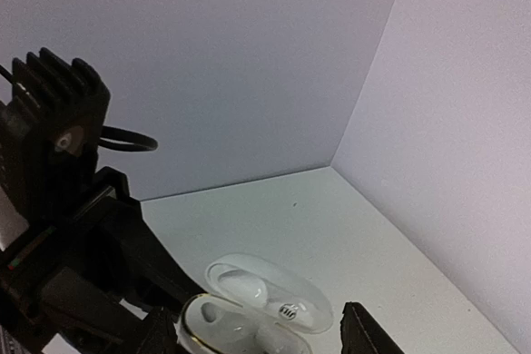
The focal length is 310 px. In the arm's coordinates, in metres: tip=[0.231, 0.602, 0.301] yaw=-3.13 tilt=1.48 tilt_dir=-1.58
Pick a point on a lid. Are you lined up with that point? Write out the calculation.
Lid: pixel (251, 281)
Going straight down, the gripper lands at: (245, 344)
Error right in the image ≈ -0.001 m
Error up in the image ≈ 0.022 m
Image right, in the arm's axes = (cos(yaw), sin(yaw)) = (cos(-3.13), sin(-3.13)) = (-1.000, -0.012)
Image up, in the arm's axes = (-sin(yaw), cos(yaw)) = (0.012, -1.000)
Move = error right · image right + error up · image up = -0.001 · (-1.000, -0.012) + 0.022 · (0.012, -1.000) = (0.001, -0.022) m
New position = tip + move = (0.231, 0.602) + (0.001, -0.022) = (0.232, 0.580) m
Distance to move = √(0.001² + (-0.022)²) = 0.022 m
Lined up (within 0.02 m)? 0.022 ≥ 0.02, so no
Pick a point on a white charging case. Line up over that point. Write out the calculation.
White charging case: pixel (268, 304)
Going straight down, the gripper lands at: (245, 344)
Error right in the image ≈ 0.007 m
Error up in the image ≈ 0.016 m
Image right, in the arm's axes = (cos(yaw), sin(yaw)) = (cos(-3.13), sin(-3.13)) = (-1.000, -0.012)
Image up, in the arm's axes = (-sin(yaw), cos(yaw)) = (0.012, -1.000)
Move = error right · image right + error up · image up = 0.007 · (-1.000, -0.012) + 0.016 · (0.012, -1.000) = (-0.007, -0.016) m
New position = tip + move = (0.231, 0.602) + (-0.007, -0.016) = (0.224, 0.586) m
Distance to move = √((-0.007)² + (-0.016)²) = 0.017 m
Lined up before the move (within 0.02 m)? 0.017 < 0.02, so yes
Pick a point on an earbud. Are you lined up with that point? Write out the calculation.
Earbud: pixel (280, 346)
Going straight down, the gripper lands at: (245, 344)
Error right in the image ≈ 0.013 m
Error up in the image ≈ 0.001 m
Image right, in the arm's axes = (cos(yaw), sin(yaw)) = (cos(-3.13), sin(-3.13)) = (-1.000, -0.012)
Image up, in the arm's axes = (-sin(yaw), cos(yaw)) = (0.012, -1.000)
Move = error right · image right + error up · image up = 0.013 · (-1.000, -0.012) + 0.001 · (0.012, -1.000) = (-0.013, -0.001) m
New position = tip + move = (0.231, 0.602) + (-0.013, -0.001) = (0.218, 0.601) m
Distance to move = √((-0.013)² + (-0.001)²) = 0.013 m
Lined up (within 0.02 m)? 0.013 < 0.02, so yes
